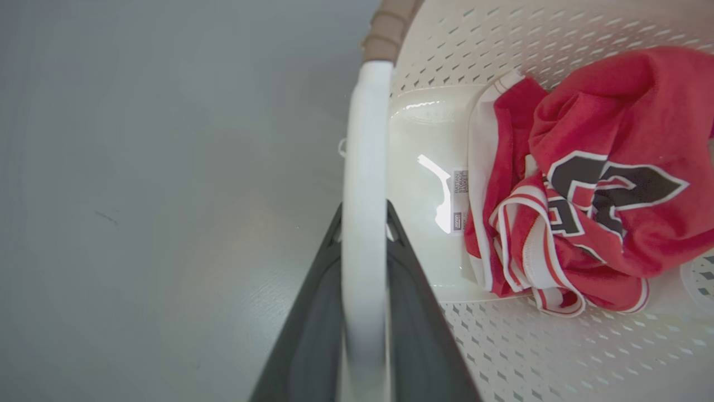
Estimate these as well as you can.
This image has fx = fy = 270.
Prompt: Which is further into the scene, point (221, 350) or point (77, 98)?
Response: Point (221, 350)

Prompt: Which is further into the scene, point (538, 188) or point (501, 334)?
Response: Point (501, 334)

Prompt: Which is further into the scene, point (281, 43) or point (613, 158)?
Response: Point (281, 43)

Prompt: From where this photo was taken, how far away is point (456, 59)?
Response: About 6.9 inches

